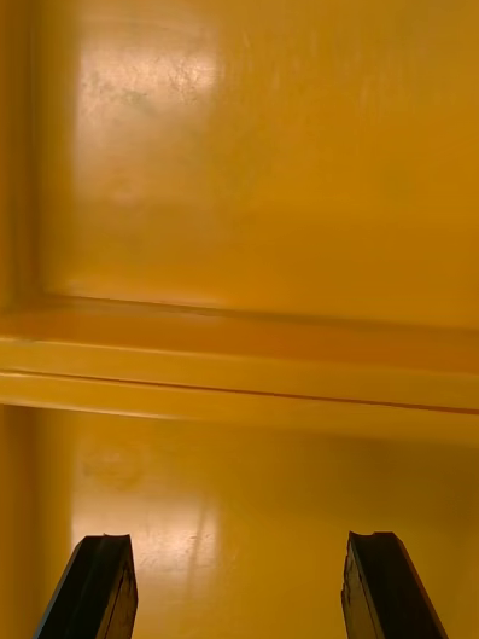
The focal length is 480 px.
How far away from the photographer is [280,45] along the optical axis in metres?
0.224

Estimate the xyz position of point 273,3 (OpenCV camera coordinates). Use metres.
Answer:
(0.016, -0.147, 0.220)

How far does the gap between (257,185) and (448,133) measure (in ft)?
0.316

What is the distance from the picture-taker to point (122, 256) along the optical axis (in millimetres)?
249

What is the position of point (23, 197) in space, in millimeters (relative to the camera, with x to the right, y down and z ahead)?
(-109, -62, 240)

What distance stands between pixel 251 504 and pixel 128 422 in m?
0.087

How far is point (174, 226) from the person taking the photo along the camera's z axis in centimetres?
24.5

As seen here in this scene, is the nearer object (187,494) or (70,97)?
(70,97)

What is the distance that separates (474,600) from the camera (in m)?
0.290

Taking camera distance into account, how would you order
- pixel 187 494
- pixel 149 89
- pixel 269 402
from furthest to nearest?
pixel 187 494 > pixel 149 89 > pixel 269 402

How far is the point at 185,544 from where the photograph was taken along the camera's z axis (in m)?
0.286

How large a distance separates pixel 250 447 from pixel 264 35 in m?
0.213

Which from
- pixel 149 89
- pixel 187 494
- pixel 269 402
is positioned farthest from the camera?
pixel 187 494

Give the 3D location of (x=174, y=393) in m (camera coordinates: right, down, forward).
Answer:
(-0.027, 0.031, 0.197)

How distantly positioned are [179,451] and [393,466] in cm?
12.4

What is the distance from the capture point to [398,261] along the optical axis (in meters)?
0.245

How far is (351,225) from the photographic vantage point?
0.242 meters

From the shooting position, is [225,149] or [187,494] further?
[187,494]

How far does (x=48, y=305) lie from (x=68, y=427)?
2.89 inches

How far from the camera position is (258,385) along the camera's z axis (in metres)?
0.195

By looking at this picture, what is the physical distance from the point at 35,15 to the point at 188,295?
0.152 metres

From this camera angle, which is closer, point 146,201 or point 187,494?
point 146,201

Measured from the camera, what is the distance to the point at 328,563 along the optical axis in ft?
0.940
